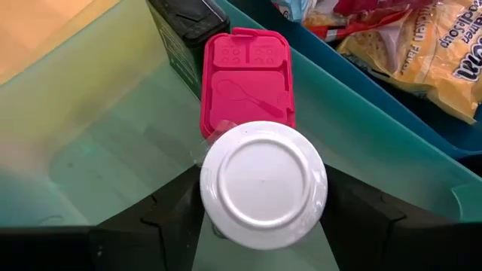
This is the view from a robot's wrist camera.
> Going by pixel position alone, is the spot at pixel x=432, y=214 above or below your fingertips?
below
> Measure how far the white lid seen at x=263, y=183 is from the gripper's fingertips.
1.2 inches
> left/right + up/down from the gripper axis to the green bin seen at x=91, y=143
left: 5.3 inches, down: 0.9 inches
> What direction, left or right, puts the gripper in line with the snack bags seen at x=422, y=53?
right
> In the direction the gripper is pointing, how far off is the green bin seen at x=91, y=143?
3.6 inches
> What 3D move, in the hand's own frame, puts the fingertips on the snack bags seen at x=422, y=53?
right: 4.7 inches, up: 1.9 inches, forward: 3.4 inches
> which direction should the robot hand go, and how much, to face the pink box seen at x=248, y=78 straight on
left: 0.2 inches, up: 1.5 inches
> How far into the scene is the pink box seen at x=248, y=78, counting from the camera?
5.2 inches
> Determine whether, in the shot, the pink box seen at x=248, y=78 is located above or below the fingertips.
above
